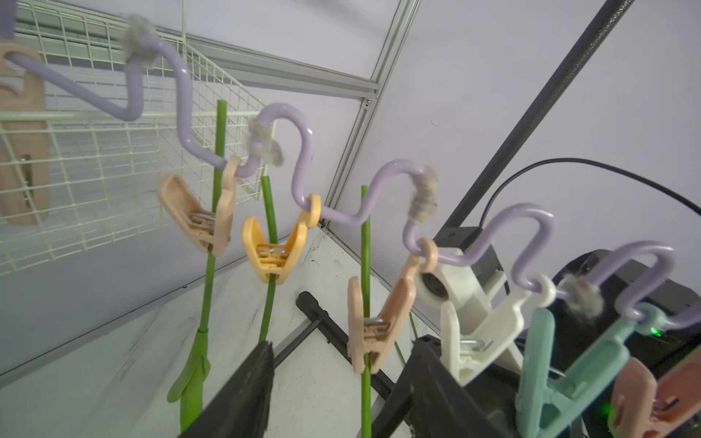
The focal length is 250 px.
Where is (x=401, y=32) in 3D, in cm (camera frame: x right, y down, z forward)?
(12.0, -36.8, 52.6)

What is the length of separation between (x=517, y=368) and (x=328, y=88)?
461 mm

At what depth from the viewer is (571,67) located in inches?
8.15

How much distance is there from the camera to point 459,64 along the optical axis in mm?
496

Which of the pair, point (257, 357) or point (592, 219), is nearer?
point (257, 357)

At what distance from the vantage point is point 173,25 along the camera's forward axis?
0.252 metres

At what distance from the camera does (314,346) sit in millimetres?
480

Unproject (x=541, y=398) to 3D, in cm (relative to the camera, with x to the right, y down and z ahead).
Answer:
(10.0, 8.6, 12.4)

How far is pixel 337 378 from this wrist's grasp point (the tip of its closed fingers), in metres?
0.424

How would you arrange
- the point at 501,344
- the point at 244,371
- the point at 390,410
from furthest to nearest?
the point at 390,410 → the point at 501,344 → the point at 244,371

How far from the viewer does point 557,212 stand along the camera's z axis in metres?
0.468

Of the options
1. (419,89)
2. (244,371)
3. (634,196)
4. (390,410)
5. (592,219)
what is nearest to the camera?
(244,371)

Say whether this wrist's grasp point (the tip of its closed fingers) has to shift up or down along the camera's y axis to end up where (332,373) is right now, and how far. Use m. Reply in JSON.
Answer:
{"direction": "down", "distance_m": 0.223}

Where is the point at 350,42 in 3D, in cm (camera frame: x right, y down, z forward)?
(1.1, -30.7, 46.5)

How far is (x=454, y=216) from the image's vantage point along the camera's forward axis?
29.8 centimetres

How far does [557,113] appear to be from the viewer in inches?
17.04

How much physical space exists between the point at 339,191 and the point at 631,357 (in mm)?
642

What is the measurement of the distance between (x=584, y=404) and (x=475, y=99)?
19.90 inches

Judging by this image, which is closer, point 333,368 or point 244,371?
point 244,371

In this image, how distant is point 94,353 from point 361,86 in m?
0.629

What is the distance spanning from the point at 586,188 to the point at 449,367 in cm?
50.9

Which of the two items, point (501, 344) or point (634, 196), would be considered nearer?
point (501, 344)

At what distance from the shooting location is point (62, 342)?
0.354 meters

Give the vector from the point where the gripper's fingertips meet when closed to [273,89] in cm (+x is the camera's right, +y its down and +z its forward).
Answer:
(-11.4, -23.9, 29.7)

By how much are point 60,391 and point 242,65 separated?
45.6 cm

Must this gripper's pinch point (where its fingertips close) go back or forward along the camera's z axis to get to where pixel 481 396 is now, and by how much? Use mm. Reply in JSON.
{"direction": "forward", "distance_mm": 41}

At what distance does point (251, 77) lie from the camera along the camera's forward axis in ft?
1.090
